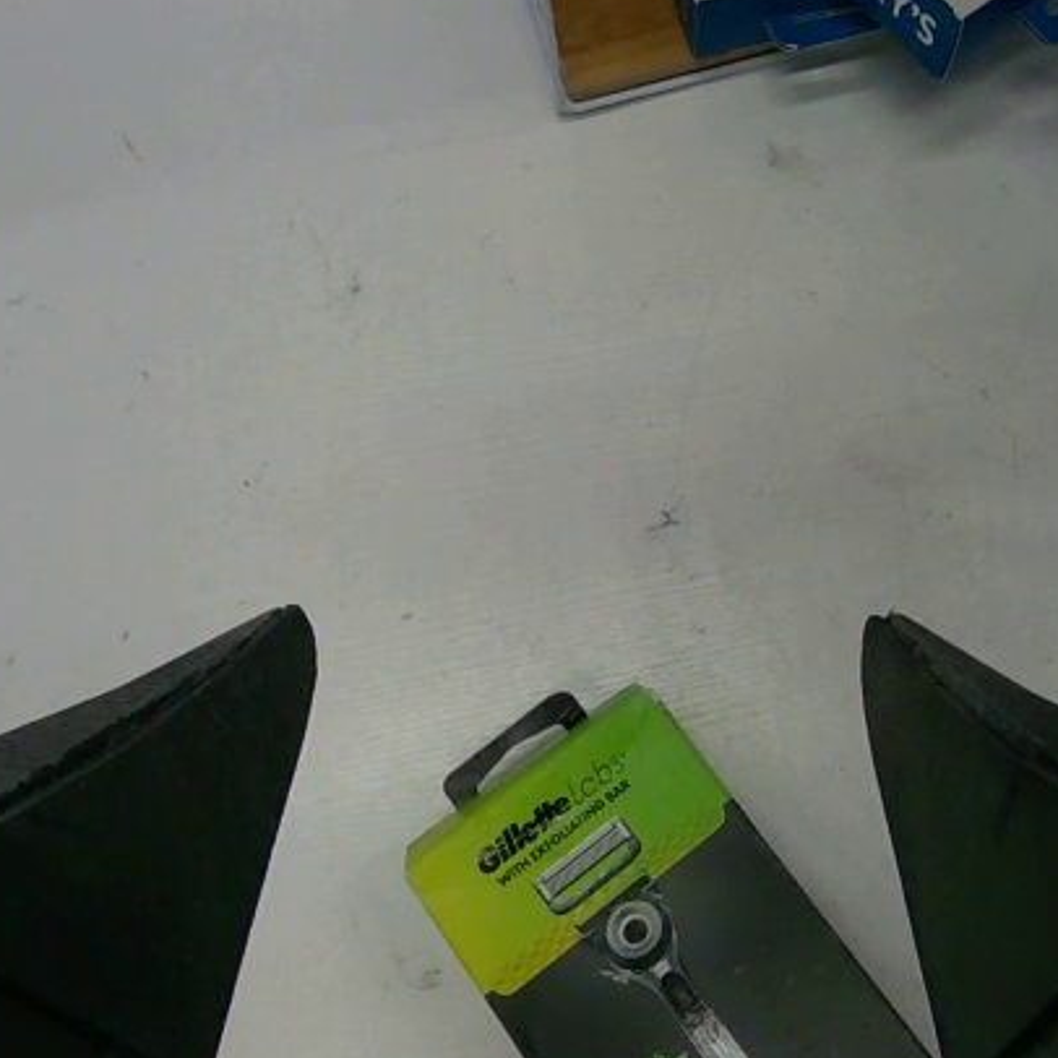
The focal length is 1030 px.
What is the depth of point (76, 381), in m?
0.435
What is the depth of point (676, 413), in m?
0.416
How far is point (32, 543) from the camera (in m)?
0.415
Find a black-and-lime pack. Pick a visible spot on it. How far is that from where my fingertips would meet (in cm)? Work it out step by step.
Where the fingertips would meet: at (590, 630), depth ≈ 14.9 cm
Black-and-lime pack: at (657, 962), depth ≈ 30.9 cm
Ahead = object depth - fingertip depth = 30.9 - 14.9 = 16.0 cm
Right of the fingertips ≈ 1.5 cm
Down from the fingertips ≈ 11.9 cm
Straight-line distance = √(ahead² + right² + down²) = √(16.0² + 1.5² + 11.9²) = 20.0 cm
